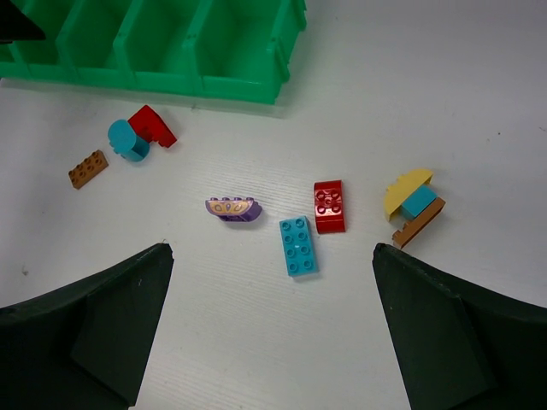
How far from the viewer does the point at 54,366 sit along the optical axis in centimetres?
7.2

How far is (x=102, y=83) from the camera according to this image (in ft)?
1.751

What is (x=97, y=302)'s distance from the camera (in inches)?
3.50

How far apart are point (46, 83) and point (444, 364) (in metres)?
0.765

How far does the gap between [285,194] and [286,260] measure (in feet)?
0.283

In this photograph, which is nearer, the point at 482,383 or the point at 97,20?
the point at 482,383

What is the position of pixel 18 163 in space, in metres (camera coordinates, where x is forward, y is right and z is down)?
(0.582, -0.441, -0.070)

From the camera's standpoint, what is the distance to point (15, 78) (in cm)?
66.2

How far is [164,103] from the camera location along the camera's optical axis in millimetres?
523

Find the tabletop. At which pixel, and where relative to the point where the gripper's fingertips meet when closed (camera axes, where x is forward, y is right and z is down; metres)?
[427,85], offset (0.258, 0.191, -0.164)

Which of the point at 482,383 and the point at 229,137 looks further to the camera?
the point at 229,137

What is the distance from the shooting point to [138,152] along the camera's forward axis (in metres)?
0.486

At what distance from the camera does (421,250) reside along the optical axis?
0.352m

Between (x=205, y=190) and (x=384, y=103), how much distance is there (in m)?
0.254

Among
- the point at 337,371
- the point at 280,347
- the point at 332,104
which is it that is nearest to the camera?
the point at 337,371

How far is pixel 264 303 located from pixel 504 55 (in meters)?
0.402

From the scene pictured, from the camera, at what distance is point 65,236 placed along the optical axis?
50.2 centimetres

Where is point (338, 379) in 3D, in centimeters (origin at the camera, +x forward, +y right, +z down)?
(33.9, 6.8, 17.8)
